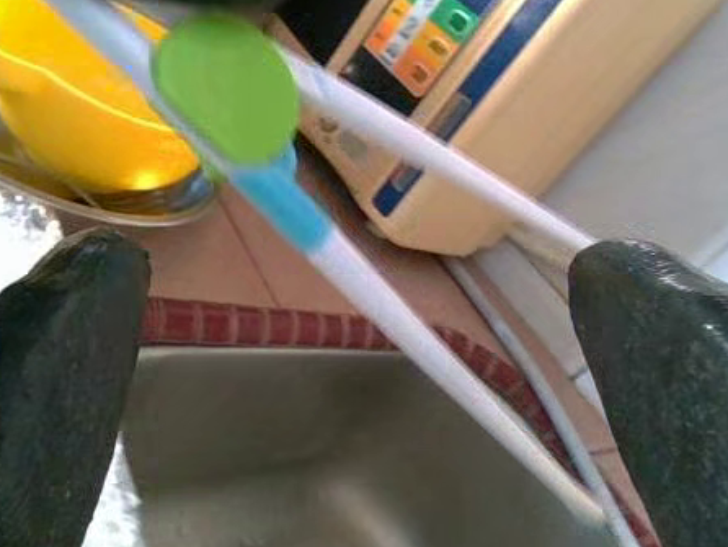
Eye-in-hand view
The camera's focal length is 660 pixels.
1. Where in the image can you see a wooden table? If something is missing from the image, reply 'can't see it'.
can't see it
2. Locate a green disc with one point. If something is missing from the image, reply 'can't see it'.
(224, 87)
3. Report the depth value at the point at (701, 378). Use inches. Round it. Don't use digits.
three inches
